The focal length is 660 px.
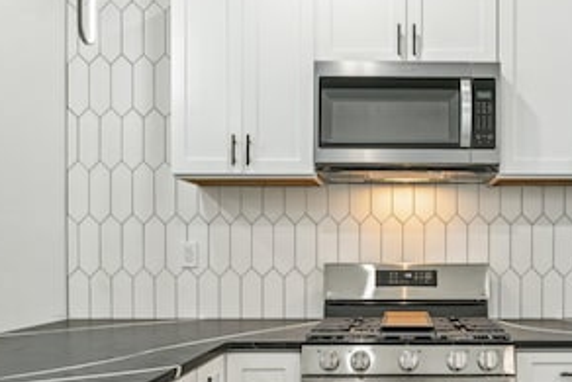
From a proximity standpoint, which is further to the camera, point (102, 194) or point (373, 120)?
point (102, 194)

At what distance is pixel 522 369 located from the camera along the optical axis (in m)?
2.24

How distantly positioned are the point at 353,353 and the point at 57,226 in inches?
63.9

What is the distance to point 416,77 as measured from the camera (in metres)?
2.54

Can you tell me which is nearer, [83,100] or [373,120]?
[373,120]

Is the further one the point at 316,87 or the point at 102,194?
the point at 102,194

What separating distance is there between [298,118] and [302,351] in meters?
0.95

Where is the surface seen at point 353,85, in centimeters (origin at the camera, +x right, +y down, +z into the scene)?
(27, -41, 262)

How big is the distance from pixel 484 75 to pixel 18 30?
2.12 m

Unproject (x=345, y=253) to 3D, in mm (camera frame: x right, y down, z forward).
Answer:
(275, 286, 2983)

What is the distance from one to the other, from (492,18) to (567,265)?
1132 mm

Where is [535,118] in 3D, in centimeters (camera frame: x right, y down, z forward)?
(101, -30, 257)

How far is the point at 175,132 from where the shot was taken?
2.83m

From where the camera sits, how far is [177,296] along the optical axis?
3.12 meters

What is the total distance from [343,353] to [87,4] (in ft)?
4.36

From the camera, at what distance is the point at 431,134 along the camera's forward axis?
2539 mm

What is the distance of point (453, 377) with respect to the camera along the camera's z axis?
7.19ft

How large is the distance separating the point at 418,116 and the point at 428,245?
2.16ft

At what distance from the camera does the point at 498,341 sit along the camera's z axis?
2179 mm

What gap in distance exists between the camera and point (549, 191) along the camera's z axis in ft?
9.37

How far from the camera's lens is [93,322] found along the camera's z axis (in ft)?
10.1
